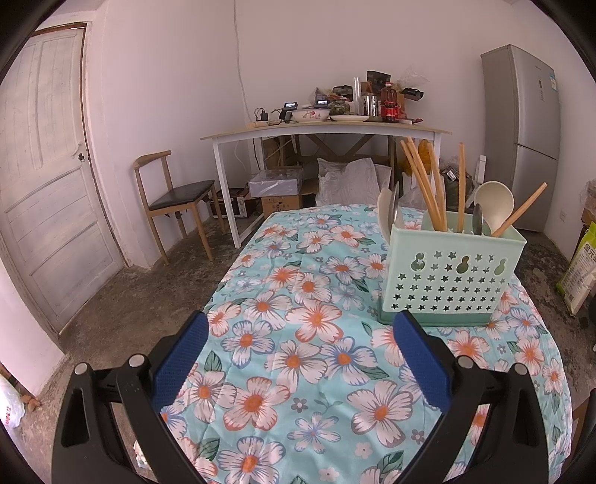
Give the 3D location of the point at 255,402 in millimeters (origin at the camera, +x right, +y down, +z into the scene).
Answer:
(-44, 160, 200)

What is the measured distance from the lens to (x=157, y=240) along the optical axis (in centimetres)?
123.7

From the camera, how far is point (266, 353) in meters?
0.248

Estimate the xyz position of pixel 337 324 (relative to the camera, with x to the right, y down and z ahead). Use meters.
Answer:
(0.049, 0.091, 0.271)

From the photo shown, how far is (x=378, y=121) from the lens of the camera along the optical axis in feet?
3.611

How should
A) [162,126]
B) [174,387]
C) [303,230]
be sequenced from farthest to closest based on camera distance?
[162,126]
[303,230]
[174,387]

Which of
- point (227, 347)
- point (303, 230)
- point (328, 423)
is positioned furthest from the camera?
point (303, 230)

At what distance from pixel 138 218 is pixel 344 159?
1.575 meters

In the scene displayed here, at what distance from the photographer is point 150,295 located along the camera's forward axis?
109.1 centimetres

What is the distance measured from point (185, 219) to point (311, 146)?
1300mm

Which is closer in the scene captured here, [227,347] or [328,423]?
[328,423]

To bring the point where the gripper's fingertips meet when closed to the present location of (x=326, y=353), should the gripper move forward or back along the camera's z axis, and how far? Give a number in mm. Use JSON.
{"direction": "forward", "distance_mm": 116}

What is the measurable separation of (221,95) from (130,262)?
1.698 meters

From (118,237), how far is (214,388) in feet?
5.120

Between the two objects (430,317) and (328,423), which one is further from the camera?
(430,317)

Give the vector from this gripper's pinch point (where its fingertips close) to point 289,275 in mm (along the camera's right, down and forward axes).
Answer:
(-12, 4, 228)

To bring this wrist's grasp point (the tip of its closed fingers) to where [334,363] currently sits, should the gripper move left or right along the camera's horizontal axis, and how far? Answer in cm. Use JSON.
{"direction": "right", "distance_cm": 4.1}

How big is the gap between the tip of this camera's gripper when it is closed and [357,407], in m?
0.149

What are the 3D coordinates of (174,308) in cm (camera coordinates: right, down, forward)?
(-62.3, 28.8, 100.8)

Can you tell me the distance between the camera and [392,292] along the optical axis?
25.9cm

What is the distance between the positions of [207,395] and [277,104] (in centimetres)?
239.3

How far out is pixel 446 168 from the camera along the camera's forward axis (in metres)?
1.653

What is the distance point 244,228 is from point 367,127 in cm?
112.4

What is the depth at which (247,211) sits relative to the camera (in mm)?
1789

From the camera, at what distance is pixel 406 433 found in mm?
150

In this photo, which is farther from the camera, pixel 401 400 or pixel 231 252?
pixel 231 252

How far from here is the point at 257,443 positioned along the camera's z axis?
0.527 ft
